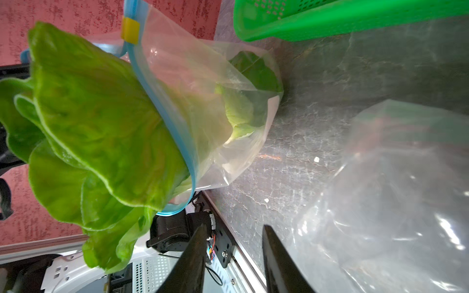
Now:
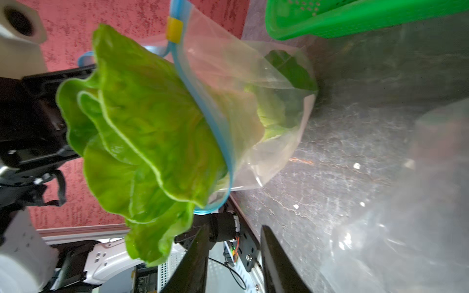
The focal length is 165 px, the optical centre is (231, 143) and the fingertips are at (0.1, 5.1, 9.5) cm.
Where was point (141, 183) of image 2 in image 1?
[92, 190]
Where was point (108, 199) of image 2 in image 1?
[60, 208]
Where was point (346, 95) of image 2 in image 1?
[307, 95]
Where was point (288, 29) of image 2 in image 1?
[253, 32]
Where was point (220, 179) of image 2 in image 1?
[184, 180]
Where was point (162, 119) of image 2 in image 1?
[112, 124]
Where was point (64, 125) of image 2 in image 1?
[4, 128]
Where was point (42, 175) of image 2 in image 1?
out of view
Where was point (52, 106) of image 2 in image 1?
out of view
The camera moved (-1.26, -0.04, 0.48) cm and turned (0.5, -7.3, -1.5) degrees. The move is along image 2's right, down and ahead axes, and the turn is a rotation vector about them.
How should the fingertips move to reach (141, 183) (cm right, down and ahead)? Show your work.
In image 1: (92, 190)
Lens distortion: small
Corrected for the turn = (92, 190) rotated by (-0.5, 7.3, 1.5) degrees = (123, 184)
Parallax in x = 123 - 141 = -18 px
Pixels from centre = 123 - 231 = -108 px
Depth = (focal length * move right - pixels from centre * move ahead) / parallax = (165 * (-1.26) - (-108) * 0.48) / (-18) = (-207.9 - (-51.84)) / (-18) = -156.06 / (-18) = 8.7 cm
Right of the camera = (x - centre x) * depth / focal length = (141 - 231) * 8.7 / 165 = -4.7 cm
Down from the camera = (y - centre y) * depth / focal length = (183 - 143) * 8.7 / 165 = 2.1 cm
From the fingertips = (right, down, depth) - fingertips = (-4.7, 2.1, 8.7) - (0.1, 5.1, 9.5) = (-4.8, -3.0, -0.8) cm
Is that point where the fingertips would close? no
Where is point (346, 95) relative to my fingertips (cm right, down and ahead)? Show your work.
In image 1: (307, 95)
Lens distortion: small
Corrected for the turn = (307, 95) rotated by (-0.5, 7.3, 1.5) degrees = (335, 96)
Parallax in x = 335 - 346 = -11 px
Pixels from centre = 335 - 231 = 104 px
Depth = (focal length * move right - pixels from centre * move ahead) / parallax = (165 * (-1.26) - 104 * 0.48) / (-11) = (-207.9 - 49.92) / (-11) = -257.82 / (-11) = 23.4 cm
Right of the camera: about 16.3 cm
Down from the camera: about -6.3 cm
From the fingertips = (right, down, depth) - fingertips = (16.3, -6.3, 23.4) - (0.1, 5.1, 9.5) = (16.2, -11.4, 13.9) cm
Is that point where the fingertips would close? no
